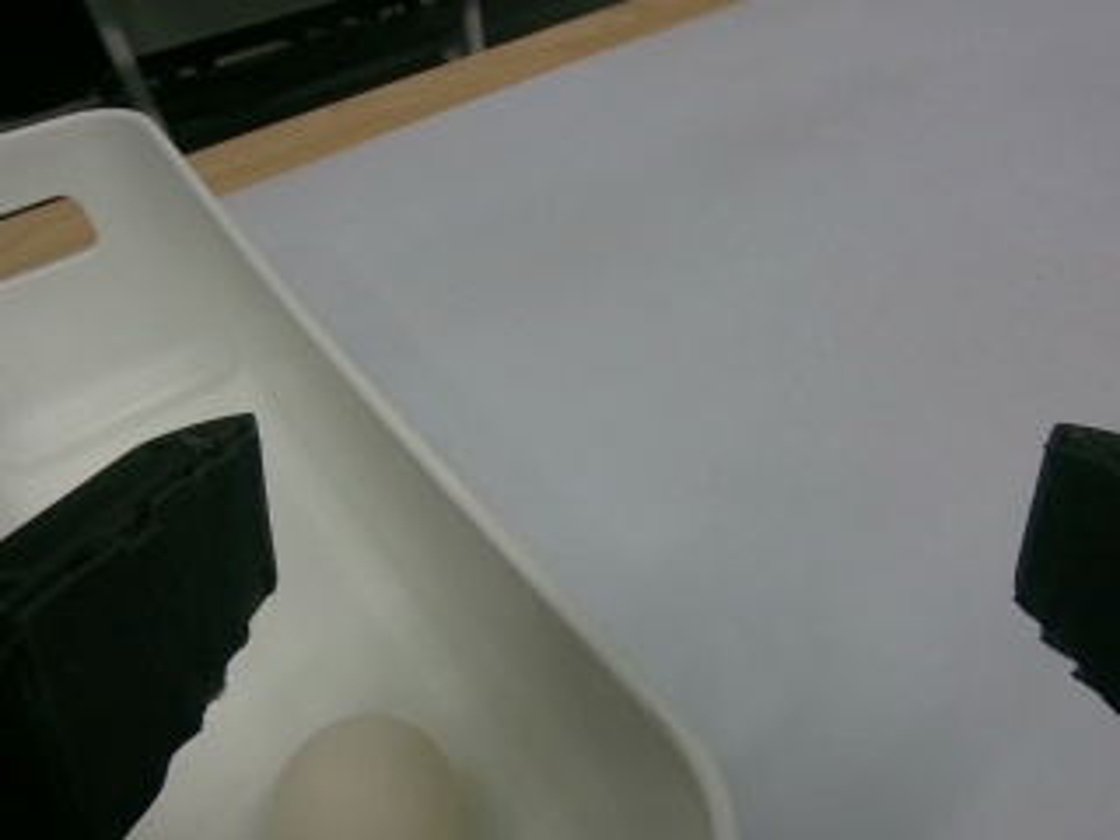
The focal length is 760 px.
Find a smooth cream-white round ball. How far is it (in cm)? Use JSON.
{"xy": [365, 789], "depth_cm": 16.9}
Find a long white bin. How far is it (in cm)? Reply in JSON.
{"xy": [8, 379], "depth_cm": 26.0}
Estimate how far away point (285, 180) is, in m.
0.387
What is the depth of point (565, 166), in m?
0.386
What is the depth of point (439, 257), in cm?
33.8
